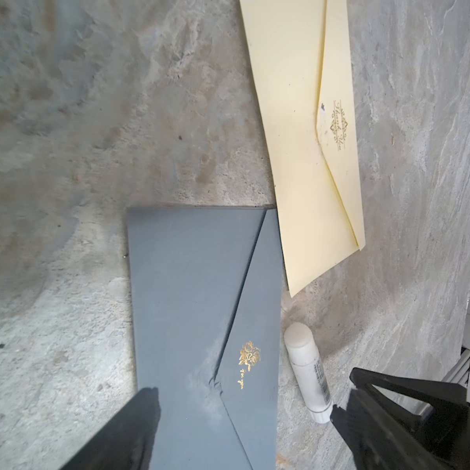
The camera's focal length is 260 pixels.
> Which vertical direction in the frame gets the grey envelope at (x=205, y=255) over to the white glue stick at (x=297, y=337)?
down
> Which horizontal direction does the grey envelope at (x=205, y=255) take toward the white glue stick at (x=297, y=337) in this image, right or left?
right
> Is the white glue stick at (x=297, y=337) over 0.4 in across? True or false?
true
